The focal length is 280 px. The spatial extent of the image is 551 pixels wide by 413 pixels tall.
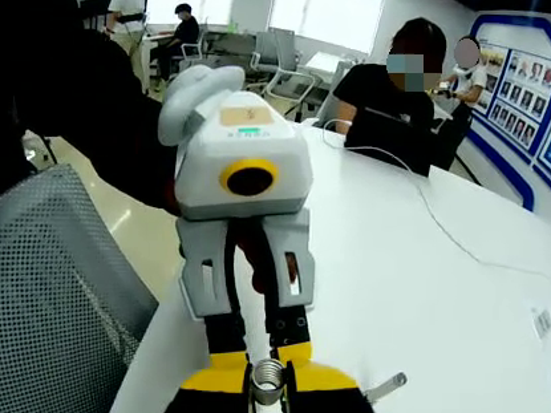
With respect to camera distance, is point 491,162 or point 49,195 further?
point 491,162

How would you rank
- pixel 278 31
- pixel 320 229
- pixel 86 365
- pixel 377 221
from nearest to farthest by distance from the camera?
pixel 86 365
pixel 320 229
pixel 377 221
pixel 278 31

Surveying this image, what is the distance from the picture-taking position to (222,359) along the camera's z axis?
0.437 feet

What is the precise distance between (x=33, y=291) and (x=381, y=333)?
0.331 m

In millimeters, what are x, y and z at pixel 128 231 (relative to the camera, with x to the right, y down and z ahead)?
(-818, 128, 1398)

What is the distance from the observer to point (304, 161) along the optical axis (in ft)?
0.443

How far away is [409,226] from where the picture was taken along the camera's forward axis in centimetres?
44.4

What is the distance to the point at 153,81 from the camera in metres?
3.464

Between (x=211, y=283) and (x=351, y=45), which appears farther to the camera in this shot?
(x=351, y=45)

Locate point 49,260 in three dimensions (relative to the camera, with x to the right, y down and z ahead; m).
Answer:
(-0.170, 0.037, 0.158)

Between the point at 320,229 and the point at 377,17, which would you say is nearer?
the point at 320,229

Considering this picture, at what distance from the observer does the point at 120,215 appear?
4.865 feet

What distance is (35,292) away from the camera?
0.142 meters

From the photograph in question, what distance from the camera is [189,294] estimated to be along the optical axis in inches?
5.85

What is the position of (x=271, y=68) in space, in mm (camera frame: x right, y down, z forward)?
(-47, -1889, 3491)

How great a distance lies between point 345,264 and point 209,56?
4.544 meters

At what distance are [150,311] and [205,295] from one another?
143mm

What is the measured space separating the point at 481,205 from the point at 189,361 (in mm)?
750

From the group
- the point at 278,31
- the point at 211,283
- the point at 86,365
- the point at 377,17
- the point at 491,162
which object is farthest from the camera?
the point at 377,17

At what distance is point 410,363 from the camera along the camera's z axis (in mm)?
241

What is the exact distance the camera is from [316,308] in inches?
11.17

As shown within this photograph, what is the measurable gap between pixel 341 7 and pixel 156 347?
189.00 inches

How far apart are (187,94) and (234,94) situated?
0.026 m
